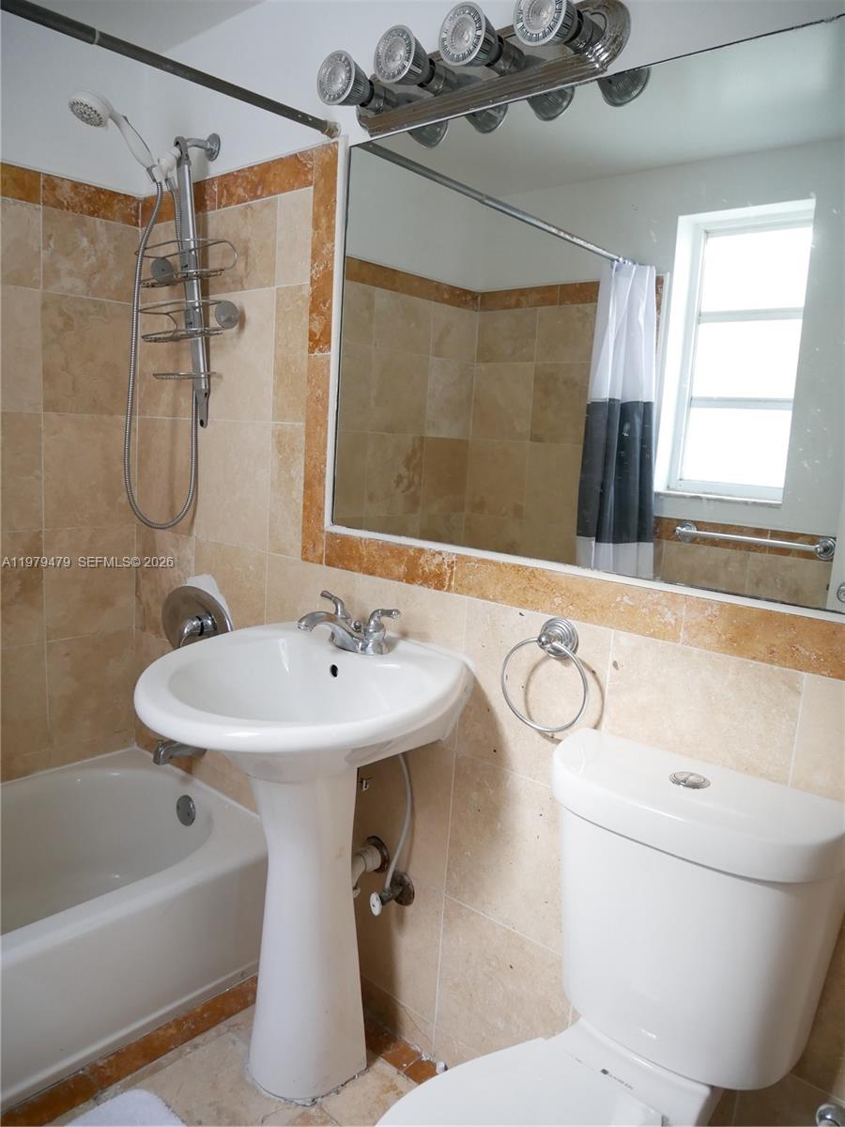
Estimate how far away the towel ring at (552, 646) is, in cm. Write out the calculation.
Endpoints: (551, 617), (552, 738)
True size ≈ 21.0 cm
Apparent size = √((552 − 551)² + (738 − 617)²) = 121 px
Focal length ≈ 780 px
Depth = focal length × true size ÷ apparent size = 780 × 21.0 ÷ 121 = 135.4 cm
